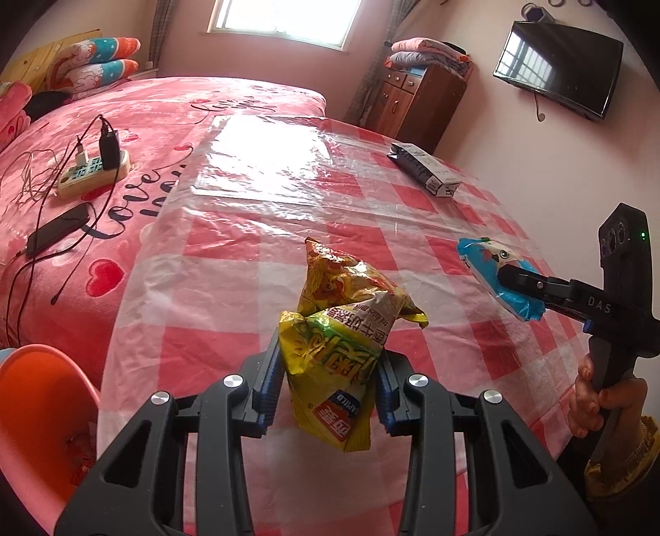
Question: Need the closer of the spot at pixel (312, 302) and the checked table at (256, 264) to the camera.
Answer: the spot at pixel (312, 302)

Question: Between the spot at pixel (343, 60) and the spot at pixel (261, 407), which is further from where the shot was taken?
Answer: the spot at pixel (343, 60)

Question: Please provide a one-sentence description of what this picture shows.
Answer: A gripper holds a crumpled yellow snack packet above a table with a red and white checked cover in a bedroom, while a hand at the right holds another gripper device with a blue packet at its tip.

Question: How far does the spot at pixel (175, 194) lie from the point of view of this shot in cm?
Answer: ~20.9 centimetres

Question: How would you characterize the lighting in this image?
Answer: Daylight from a window, with glare on the tabletop

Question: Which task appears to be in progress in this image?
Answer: Picking up empty wrappers, possibly for disposal

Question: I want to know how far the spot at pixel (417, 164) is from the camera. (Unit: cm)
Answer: ~35.9 centimetres

